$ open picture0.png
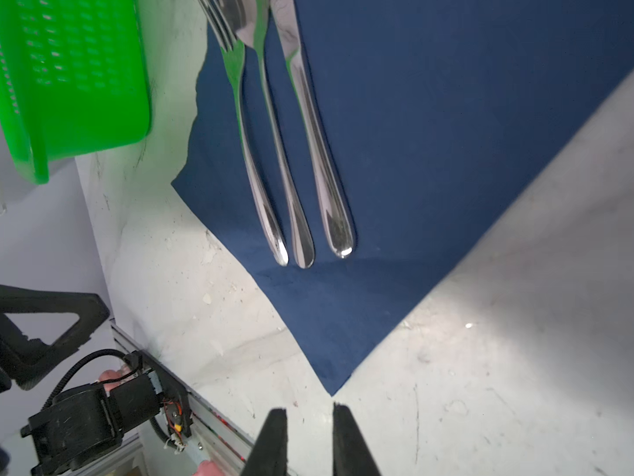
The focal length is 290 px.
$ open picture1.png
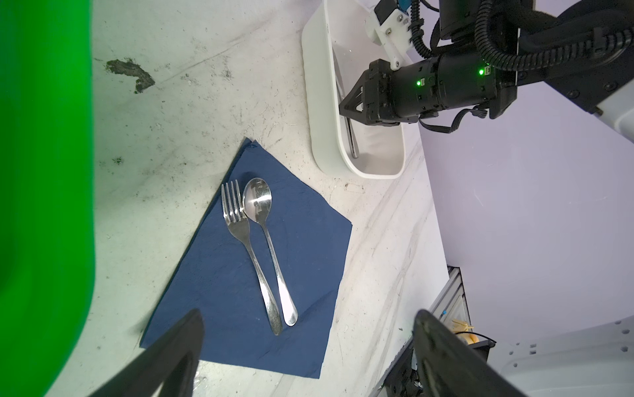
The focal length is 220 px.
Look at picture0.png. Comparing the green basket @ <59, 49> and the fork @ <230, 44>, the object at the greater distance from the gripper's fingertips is the green basket.
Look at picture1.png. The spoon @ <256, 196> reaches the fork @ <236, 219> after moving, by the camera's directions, 1 inch left, 1 inch down and 0 inches back.
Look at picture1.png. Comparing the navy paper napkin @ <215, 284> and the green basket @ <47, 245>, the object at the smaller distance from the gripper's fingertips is the green basket.
